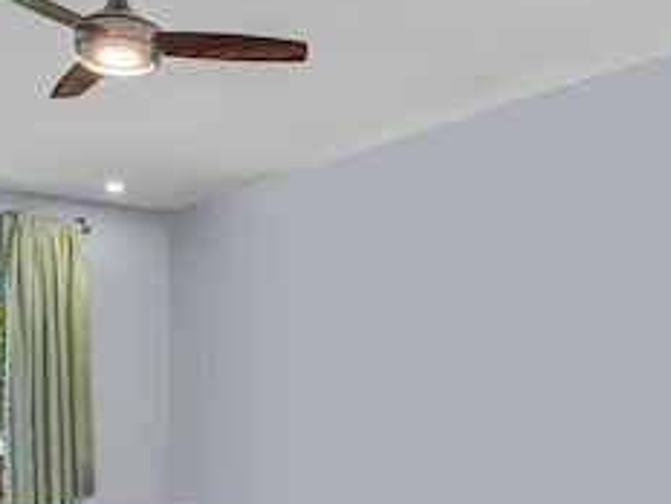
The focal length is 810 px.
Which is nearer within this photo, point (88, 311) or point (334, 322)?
point (334, 322)

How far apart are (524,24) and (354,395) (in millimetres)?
2074

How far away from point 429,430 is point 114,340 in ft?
8.46

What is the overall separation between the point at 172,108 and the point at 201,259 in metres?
1.87

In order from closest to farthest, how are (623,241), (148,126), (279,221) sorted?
(623,241)
(148,126)
(279,221)

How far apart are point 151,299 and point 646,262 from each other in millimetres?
3553

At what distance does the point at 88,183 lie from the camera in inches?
194

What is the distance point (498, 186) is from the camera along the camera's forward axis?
142 inches

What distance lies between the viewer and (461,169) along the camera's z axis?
149 inches

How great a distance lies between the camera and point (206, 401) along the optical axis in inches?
204

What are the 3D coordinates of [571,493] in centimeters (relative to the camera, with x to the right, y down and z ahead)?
(94, 97, 311)

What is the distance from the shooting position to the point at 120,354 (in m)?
5.42

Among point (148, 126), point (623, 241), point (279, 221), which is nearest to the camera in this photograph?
point (623, 241)

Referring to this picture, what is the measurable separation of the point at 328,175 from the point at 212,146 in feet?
2.22

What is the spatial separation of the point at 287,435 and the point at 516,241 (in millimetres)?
1835

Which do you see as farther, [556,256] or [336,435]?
[336,435]

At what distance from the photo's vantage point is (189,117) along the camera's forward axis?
3735 mm

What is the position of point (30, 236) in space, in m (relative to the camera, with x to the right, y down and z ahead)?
(-1.87, -0.07, 5.02)

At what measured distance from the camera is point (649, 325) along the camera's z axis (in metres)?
2.95

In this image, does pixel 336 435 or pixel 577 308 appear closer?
pixel 577 308

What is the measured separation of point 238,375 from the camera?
16.2ft

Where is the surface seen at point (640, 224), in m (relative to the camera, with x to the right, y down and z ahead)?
(1.13, -0.08, 3.05)

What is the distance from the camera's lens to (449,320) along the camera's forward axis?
370cm
